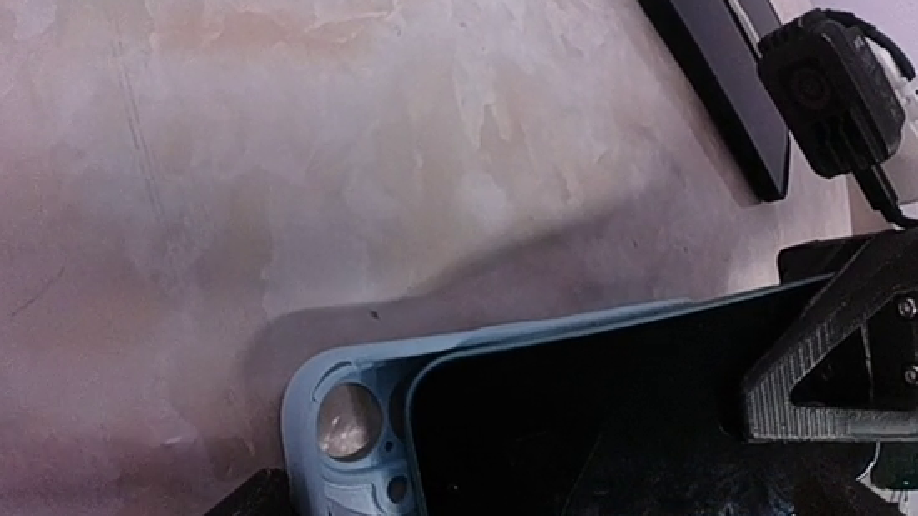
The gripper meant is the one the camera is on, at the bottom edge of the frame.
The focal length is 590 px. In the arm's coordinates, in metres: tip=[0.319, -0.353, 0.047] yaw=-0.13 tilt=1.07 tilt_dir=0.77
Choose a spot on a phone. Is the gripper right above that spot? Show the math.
Phone: at (703, 29)
Going straight down, the gripper lands at: (453, 490)
Offset right in the image: about 0.142 m
Offset up in the image: about 0.179 m
Image right, in the arm's axes = (cos(yaw), sin(yaw)) = (cos(-0.13), sin(-0.13)) = (0.992, -0.130)
Image up, in the arm's axes = (-sin(yaw), cos(yaw)) = (0.130, 0.992)
Move = offset right * image right + offset up * image up = 0.142 * (0.992, -0.130) + 0.179 * (0.130, 0.992) = (0.164, 0.159) m
Target = tip + move = (0.319, -0.353) + (0.164, 0.159) = (0.483, -0.194) m
Distance to move = sqrt(0.164^2 + 0.159^2) = 0.228 m
Lined up (within 0.02 m)? 0.228 >= 0.02, so no
